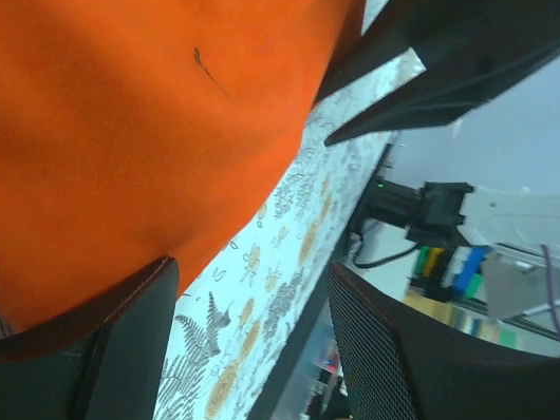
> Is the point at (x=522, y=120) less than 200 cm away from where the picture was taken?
Yes.
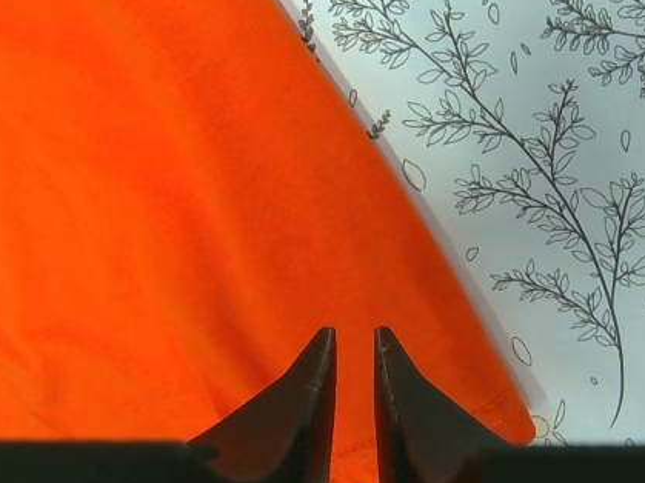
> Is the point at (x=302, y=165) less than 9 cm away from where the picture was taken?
No.
